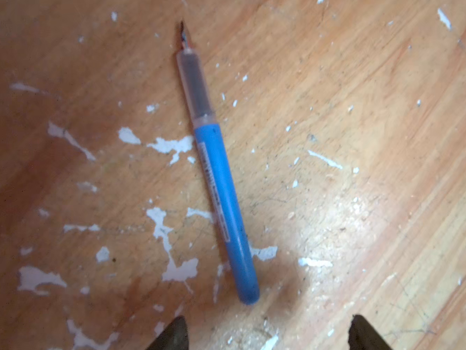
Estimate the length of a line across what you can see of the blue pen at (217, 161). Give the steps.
Real size ≈ 1.2 cm
Edges: (202, 166), (228, 159)
Size in pixels = √((228 − 202)² + (166 − 159)²) = 27 px
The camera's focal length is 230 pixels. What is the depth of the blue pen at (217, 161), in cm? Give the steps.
Depth = focal length × real size / size in pixels = 230 × 1.2 / 27 = 10.2 cm
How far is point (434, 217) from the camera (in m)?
0.137
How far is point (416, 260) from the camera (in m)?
0.136
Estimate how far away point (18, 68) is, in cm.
9.9
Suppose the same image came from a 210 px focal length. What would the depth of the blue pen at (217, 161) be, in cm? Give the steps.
Depth = focal length × real size / size in pixels = 210 × 1.2 / 27 = 9.3 cm
